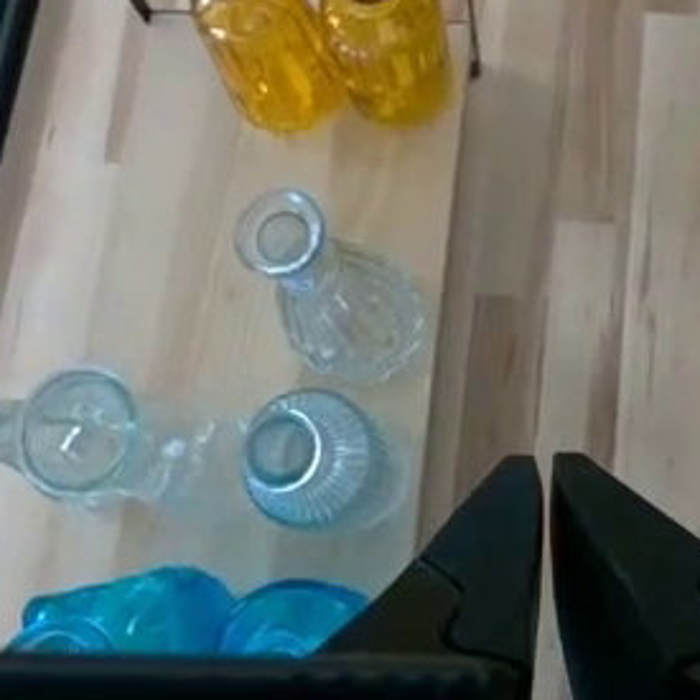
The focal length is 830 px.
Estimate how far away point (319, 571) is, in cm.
42.0
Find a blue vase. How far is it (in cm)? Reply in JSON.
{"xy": [294, 612], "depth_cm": 32.9}
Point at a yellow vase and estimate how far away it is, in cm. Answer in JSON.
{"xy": [253, 11], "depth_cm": 38.3}
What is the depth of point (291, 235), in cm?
30.5
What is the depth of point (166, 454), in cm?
43.1
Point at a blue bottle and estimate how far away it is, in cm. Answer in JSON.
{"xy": [156, 612], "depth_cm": 32.1}
